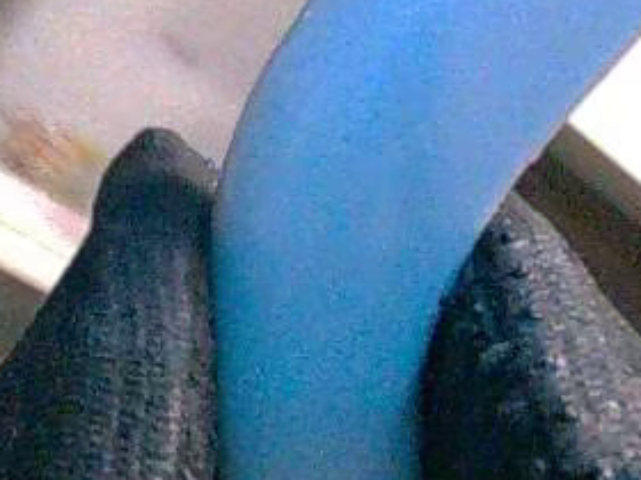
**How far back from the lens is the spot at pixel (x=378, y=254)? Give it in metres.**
About 0.072m.

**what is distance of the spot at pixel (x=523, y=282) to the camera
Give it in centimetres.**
7.0cm or so.

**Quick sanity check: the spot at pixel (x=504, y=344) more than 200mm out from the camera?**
nope

